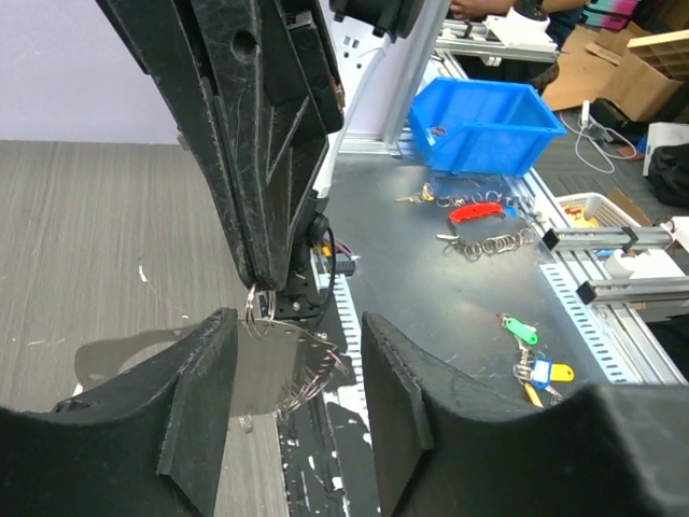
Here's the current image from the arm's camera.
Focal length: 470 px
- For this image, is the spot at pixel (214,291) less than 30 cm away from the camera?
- no
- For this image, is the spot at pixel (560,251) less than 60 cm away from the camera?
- no
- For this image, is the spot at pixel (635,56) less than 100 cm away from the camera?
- no
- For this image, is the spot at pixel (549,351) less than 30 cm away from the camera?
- no
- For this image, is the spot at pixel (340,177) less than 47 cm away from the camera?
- no
